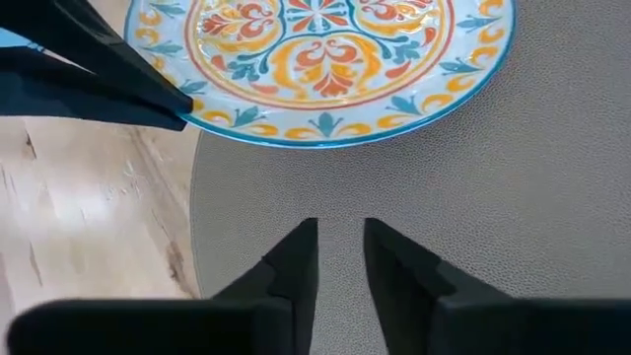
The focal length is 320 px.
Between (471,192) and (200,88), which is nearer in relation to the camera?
(200,88)

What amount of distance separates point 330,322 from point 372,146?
10.6cm

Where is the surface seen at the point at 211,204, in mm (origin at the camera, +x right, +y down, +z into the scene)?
(-76, 20, 232)

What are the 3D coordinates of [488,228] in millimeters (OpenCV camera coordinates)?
(88, 26, 161)

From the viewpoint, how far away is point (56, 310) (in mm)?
33

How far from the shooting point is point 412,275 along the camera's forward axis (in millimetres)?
66

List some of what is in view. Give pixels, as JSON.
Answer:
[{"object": "plate", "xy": [325, 59]}]

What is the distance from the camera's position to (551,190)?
0.501 ft

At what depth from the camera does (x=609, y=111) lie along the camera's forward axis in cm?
14.9

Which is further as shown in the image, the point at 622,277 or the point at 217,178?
the point at 217,178

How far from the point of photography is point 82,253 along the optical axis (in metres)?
0.284

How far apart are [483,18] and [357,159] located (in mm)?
97

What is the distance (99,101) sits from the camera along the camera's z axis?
114 millimetres

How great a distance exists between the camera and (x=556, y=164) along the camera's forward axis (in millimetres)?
154

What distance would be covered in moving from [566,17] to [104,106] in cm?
22.0

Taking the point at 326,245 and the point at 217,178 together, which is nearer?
the point at 326,245

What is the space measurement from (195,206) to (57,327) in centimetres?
21.5

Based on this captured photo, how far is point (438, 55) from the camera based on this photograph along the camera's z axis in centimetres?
15.0
